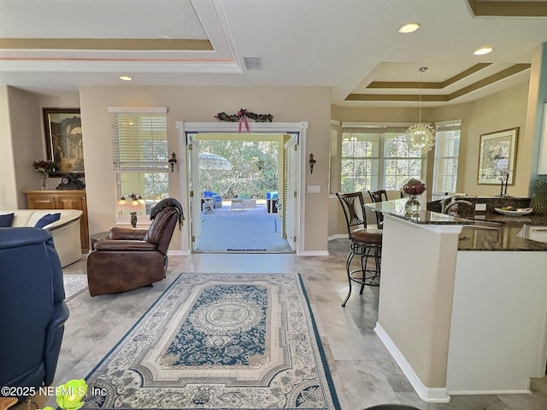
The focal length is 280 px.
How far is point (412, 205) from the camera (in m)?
2.097
